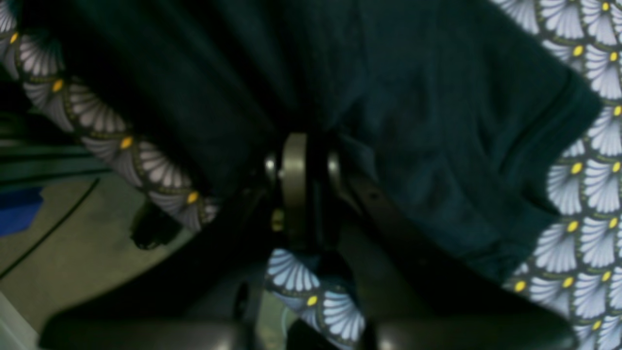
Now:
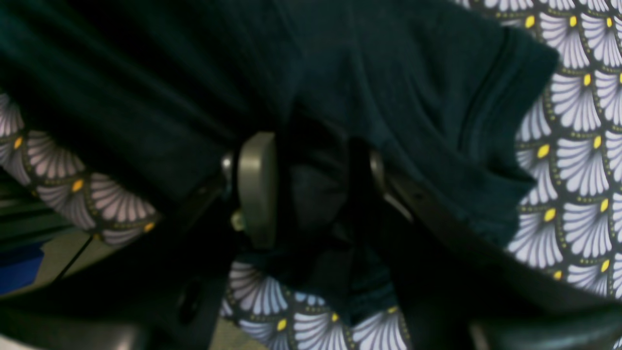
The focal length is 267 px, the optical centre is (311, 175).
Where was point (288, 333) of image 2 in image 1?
[318, 308]
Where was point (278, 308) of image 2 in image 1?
[310, 286]
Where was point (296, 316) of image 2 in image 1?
[327, 293]
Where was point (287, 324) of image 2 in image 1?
[318, 301]
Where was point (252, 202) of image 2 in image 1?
moved
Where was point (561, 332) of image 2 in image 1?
on the gripper
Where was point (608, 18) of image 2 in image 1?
out of view
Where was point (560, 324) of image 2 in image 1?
on the gripper
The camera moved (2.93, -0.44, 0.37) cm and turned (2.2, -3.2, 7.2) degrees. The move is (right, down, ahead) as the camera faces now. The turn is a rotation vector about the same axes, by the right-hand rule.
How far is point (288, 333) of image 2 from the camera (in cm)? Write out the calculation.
Match in image 1: (318, 308)
Lens distortion: small
Corrected for the turn = (318, 308) rotated by (-2.2, 3.2, -7.2) degrees = (351, 319)
Disparity in x = 351 - 288 = 63 px
Pixels from centre = 351 - 311 = 40 px
Depth = (focal length * move right - pixels from centre * move ahead) / disparity = (267 * 2.93 - 40 * 0.37) / 63 = (782.31 - 14.8) / 63 = 767.51 / 63 = 12.2 cm
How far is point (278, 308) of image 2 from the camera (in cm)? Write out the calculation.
Match in image 1: (310, 286)
Lens distortion: small
Corrected for the turn = (310, 286) rotated by (-2.2, 3.2, -7.2) degrees = (340, 297)
Disparity in x = 340 - 278 = 62 px
Pixels from centre = 340 - 311 = 29 px
Depth = (focal length * move right - pixels from centre * move ahead) / disparity = (267 * 2.93 - 29 * 0.37) / 62 = (782.31 - 10.73) / 62 = 771.58 / 62 = 12.4 cm
